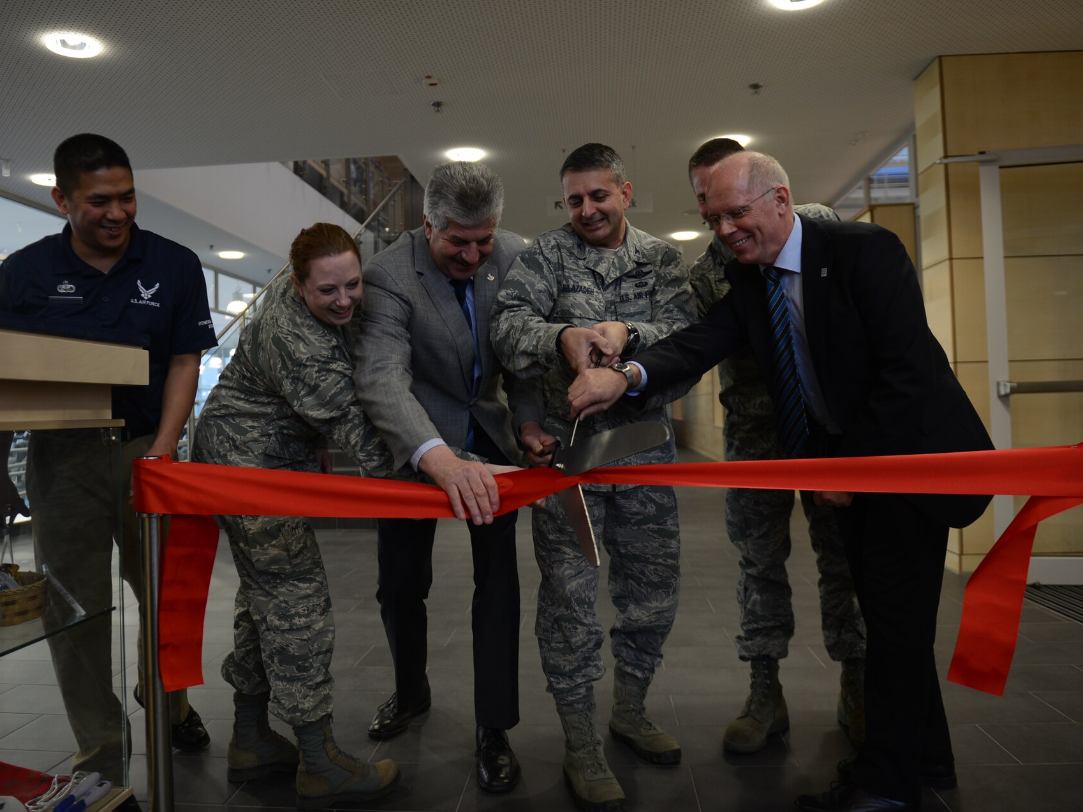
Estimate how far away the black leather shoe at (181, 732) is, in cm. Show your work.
Opposite edges: (135, 685), (189, 753)
True size parallel to the image plane ≈ 26.6 cm
Size in the image = sqrt((189 - 135)^2 + (753 - 685)^2) = 87 px
Focal length ≈ 810 px
Distance = focal length * true size / size in the image = 810 * 26.6 / 87 = 247.7 cm
